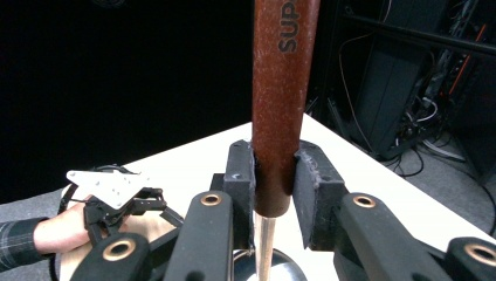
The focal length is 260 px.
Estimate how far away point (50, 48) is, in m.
0.79
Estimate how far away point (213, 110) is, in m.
1.18
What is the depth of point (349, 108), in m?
1.48
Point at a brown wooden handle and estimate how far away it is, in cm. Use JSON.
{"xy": [287, 18], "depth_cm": 6.7}
